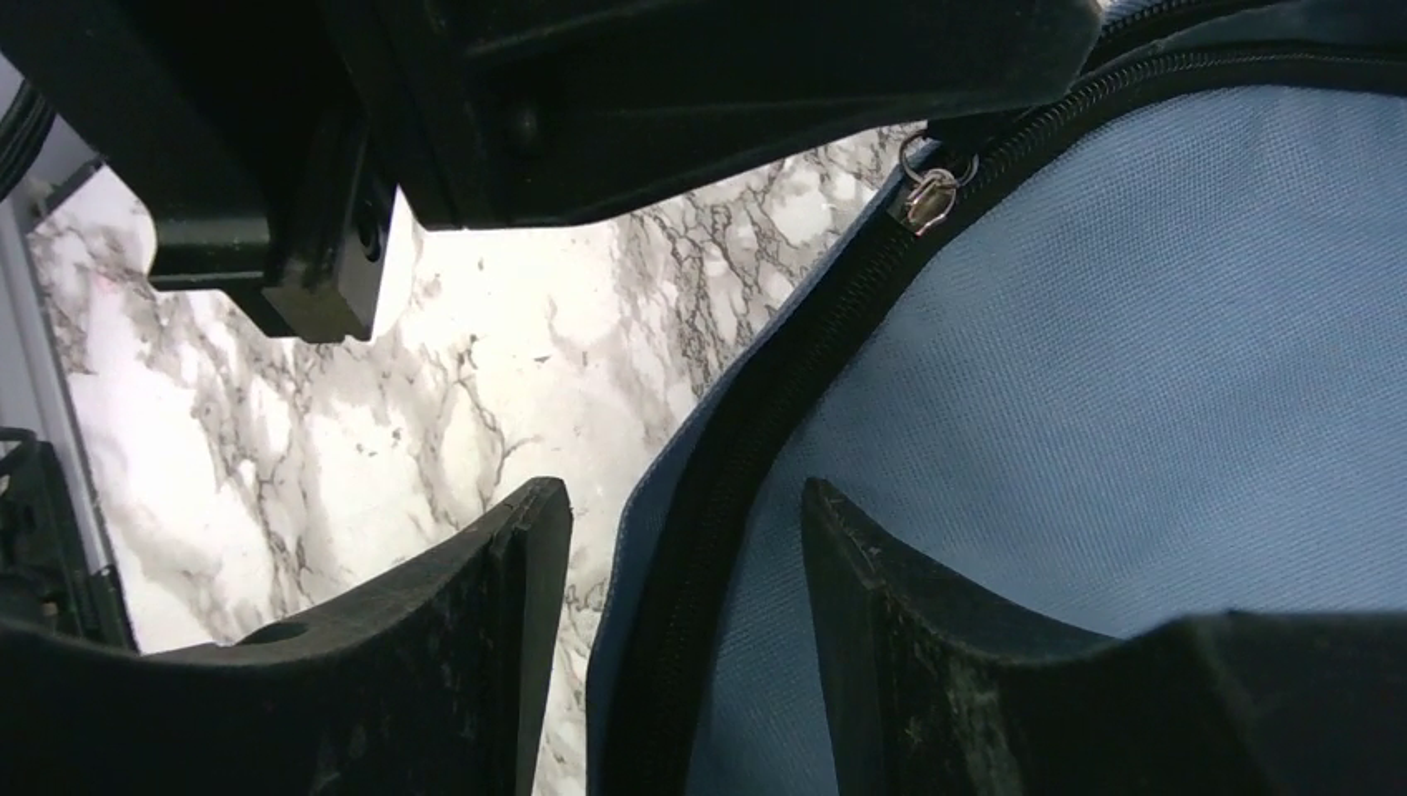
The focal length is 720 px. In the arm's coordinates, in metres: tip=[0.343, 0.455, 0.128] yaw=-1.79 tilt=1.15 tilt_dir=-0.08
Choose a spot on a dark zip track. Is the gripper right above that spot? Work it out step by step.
Dark zip track: pixel (749, 431)
Where the gripper would land: (682, 494)
Gap right in the image ≈ 0.015 m
Gap up in the image ≈ 0.012 m
Image right, in the arm's axes = (cos(yaw), sin(yaw)) = (cos(-1.79), sin(-1.79)) = (-0.217, -0.976)
Image up, in the arm's axes = (-sin(yaw), cos(yaw)) = (0.976, -0.217)
Move = gap right × image right + gap up × image up = 0.015 × (-0.217, -0.976) + 0.012 × (0.976, -0.217) = (0.008, -0.017) m
Goal = tip + move = (0.343, 0.455) + (0.008, -0.017) = (0.351, 0.438) m
Distance to move = √(0.008² + (-0.017)²) = 0.019 m
Lined up (within 0.02 m)? 0.019 < 0.02, so yes
